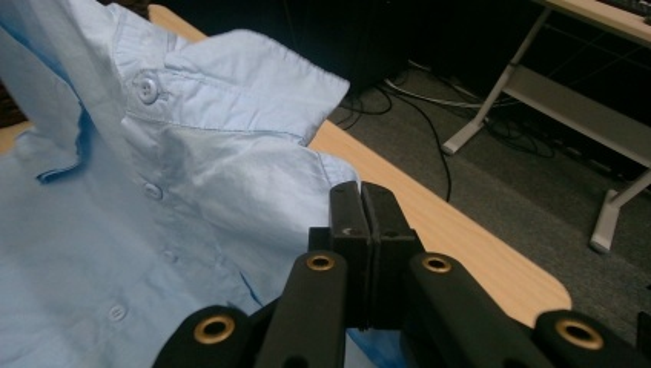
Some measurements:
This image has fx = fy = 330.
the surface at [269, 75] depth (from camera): 16.4 cm
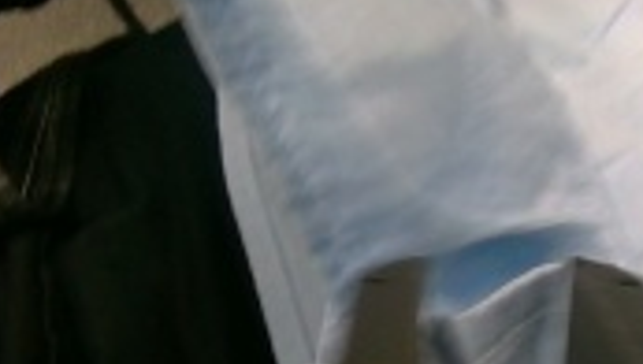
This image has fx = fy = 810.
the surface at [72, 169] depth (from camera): 36.3 cm
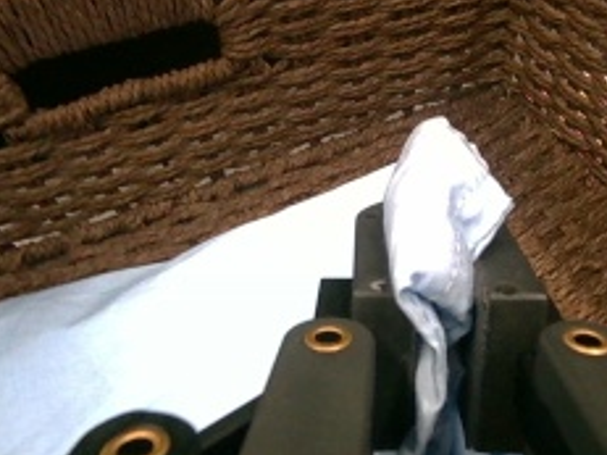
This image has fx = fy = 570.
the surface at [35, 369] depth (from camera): 21.0 cm
